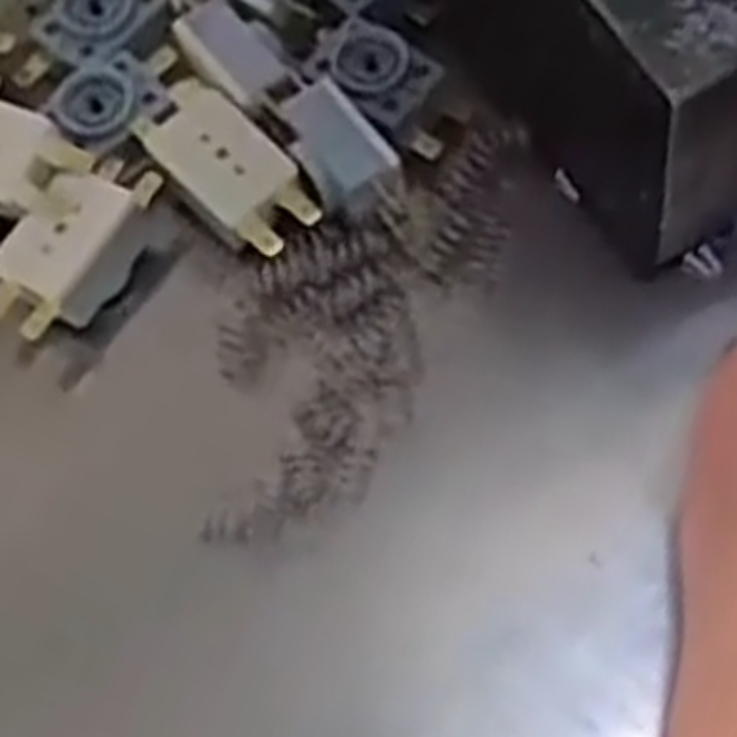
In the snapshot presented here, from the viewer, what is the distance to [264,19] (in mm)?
458

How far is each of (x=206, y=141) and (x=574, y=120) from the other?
4.09 inches

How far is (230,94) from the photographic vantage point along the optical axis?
0.447 meters

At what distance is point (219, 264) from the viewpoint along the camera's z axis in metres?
0.448

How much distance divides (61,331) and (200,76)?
0.089 m

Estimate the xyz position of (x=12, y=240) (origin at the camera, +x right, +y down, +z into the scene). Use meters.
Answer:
(-0.098, -0.035, 0.433)

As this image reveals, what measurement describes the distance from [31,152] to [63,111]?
2.7 cm

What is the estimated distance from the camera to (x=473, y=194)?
0.437 meters

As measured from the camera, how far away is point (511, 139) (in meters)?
0.444

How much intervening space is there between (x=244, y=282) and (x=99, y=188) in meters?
0.047

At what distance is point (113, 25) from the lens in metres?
0.468

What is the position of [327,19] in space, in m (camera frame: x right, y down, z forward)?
(-0.012, -0.106, 0.477)

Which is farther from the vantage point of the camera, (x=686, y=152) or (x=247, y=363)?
(x=247, y=363)

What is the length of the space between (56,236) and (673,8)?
0.586 ft

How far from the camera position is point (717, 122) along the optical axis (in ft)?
1.233

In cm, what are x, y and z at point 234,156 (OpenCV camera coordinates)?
(-3.7, -5.9, 43.6)

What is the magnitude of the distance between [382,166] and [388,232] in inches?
0.75

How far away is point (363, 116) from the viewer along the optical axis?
44.1 centimetres

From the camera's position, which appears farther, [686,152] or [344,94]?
[344,94]

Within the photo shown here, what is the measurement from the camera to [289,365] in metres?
0.426
